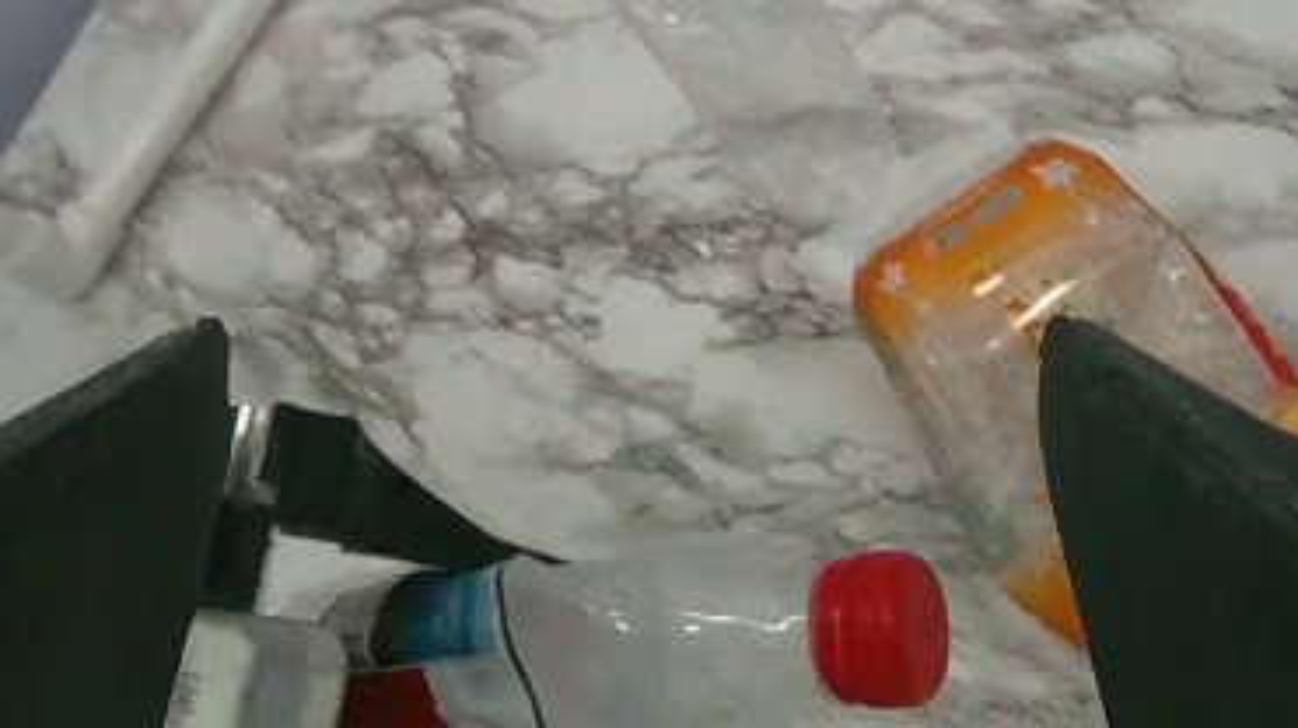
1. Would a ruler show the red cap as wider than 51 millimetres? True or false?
false
